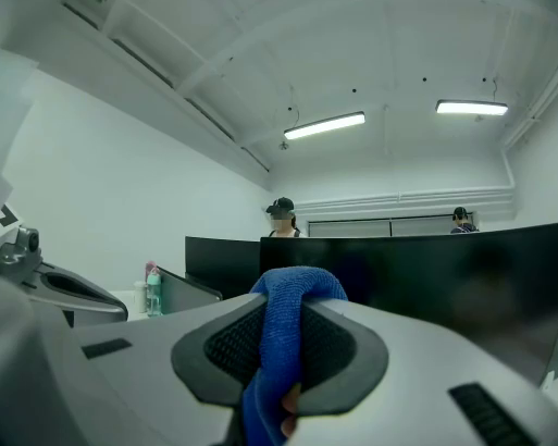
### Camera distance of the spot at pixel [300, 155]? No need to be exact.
3.5m

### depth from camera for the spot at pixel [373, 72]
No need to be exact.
1.5m

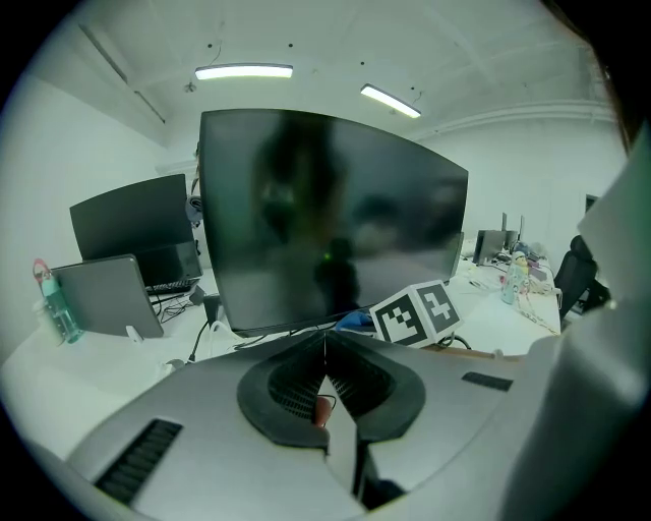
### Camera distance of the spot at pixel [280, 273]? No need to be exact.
0.2m

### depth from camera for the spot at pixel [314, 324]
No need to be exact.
0.3m

